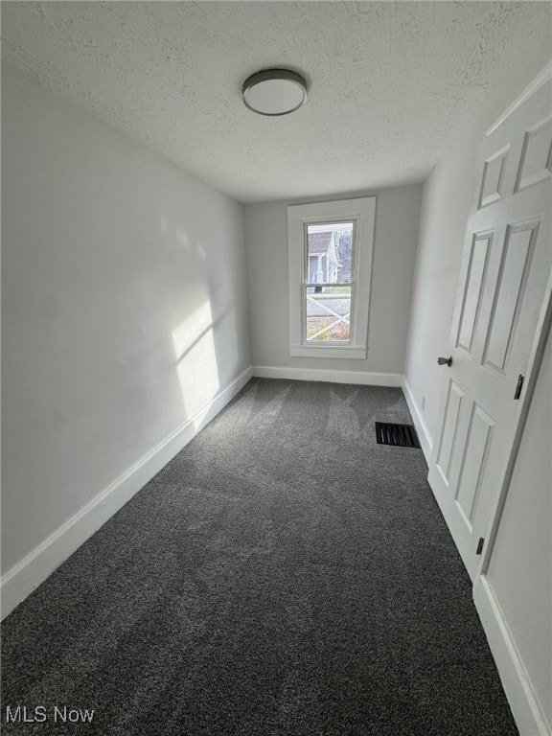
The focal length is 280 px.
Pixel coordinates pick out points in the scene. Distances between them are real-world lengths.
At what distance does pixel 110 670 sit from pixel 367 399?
2.89 meters

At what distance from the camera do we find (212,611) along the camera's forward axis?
1.27 meters

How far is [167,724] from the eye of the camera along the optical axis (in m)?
0.95

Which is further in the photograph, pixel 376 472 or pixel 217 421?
pixel 217 421

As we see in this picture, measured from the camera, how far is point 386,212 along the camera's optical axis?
10.2 feet

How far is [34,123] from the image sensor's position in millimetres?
1277

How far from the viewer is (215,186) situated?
2740 millimetres

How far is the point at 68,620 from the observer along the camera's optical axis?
1251 mm

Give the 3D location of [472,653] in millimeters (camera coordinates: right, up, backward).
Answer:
(762, -1103, -1102)

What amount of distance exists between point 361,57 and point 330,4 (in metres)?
0.30

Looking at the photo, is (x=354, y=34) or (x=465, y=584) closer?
(x=354, y=34)

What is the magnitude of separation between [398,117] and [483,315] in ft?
4.15

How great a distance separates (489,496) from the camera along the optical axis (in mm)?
1213

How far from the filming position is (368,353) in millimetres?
3629

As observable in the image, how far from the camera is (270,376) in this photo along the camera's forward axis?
4.05m

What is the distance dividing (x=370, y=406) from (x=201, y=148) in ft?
8.92

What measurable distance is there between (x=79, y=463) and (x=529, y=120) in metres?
2.55

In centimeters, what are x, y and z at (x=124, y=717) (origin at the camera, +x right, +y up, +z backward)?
(-51, -118, -96)

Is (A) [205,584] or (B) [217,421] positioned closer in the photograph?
(A) [205,584]

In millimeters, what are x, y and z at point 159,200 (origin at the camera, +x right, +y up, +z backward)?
(-839, 1204, -2051)

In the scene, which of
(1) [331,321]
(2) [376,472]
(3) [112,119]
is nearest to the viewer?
(3) [112,119]

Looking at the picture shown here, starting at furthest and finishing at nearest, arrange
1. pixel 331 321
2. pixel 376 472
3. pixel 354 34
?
pixel 331 321
pixel 376 472
pixel 354 34

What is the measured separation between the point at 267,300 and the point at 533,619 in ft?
11.3
